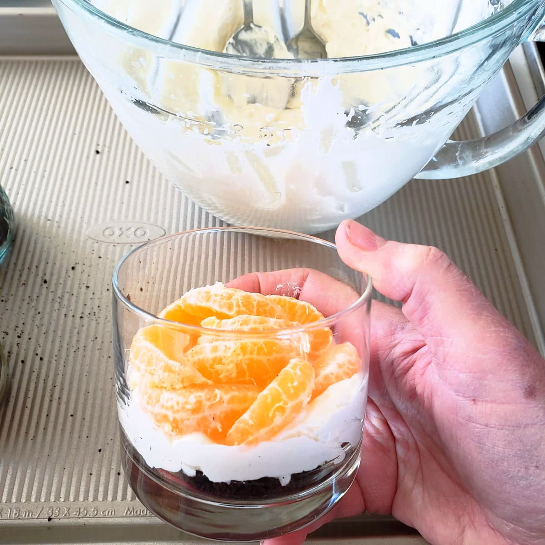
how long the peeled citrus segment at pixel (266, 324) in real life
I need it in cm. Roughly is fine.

4

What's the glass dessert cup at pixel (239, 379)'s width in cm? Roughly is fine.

8

